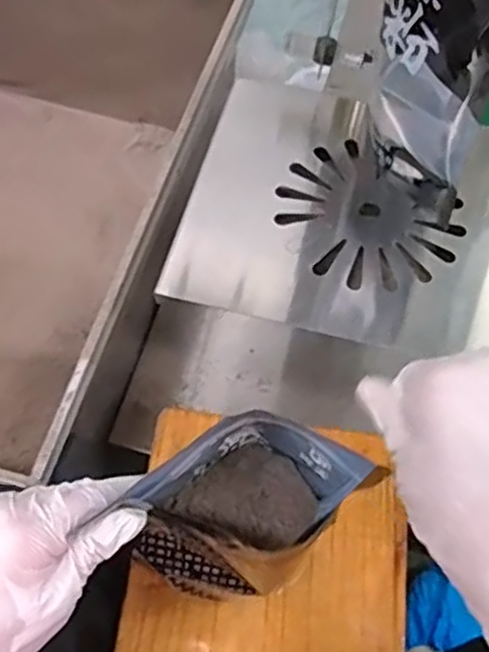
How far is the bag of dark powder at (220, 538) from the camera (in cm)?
38.9
